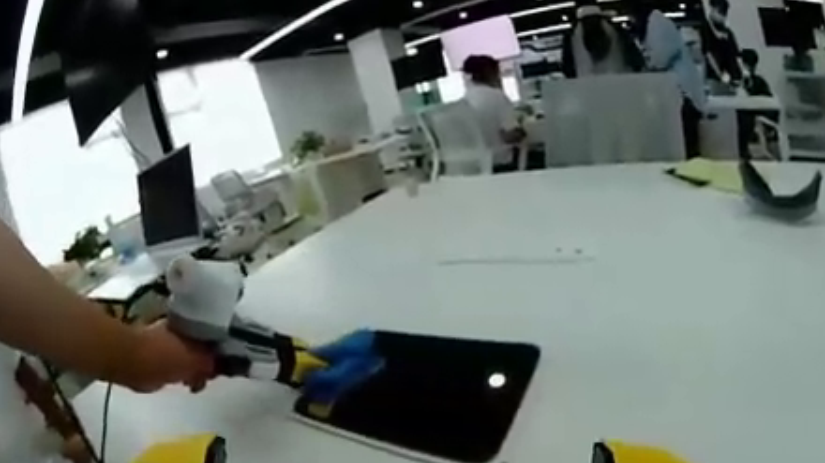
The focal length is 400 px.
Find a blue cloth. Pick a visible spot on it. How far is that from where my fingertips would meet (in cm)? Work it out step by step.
Where the fingertips would meet: pixel (426, 428), depth ≈ 12.8 cm
Blue cloth: pixel (353, 357), depth ≈ 43.4 cm
Forward = object depth − fingertip depth = 43.4 − 12.8 = 30.6 cm
Right of the fingertips ≈ -5.7 cm
Down from the fingertips ≈ 4.6 cm
Straight-line distance = √(forward² + right² + down²) = √(30.6² + (-5.7)² + 4.6²) = 31.5 cm
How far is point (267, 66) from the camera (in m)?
5.127
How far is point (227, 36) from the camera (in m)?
4.218
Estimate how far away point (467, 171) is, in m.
2.364
